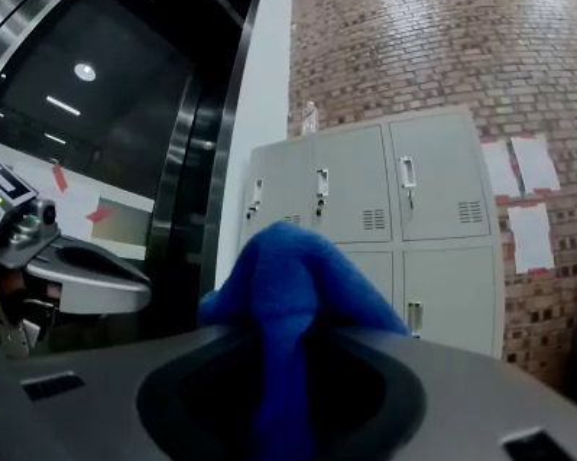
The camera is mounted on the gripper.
Operator: Give a pixel on the cloth, and its distance along the optical axis in cm. Format: JSON
Robot: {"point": [281, 317], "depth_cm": 9}
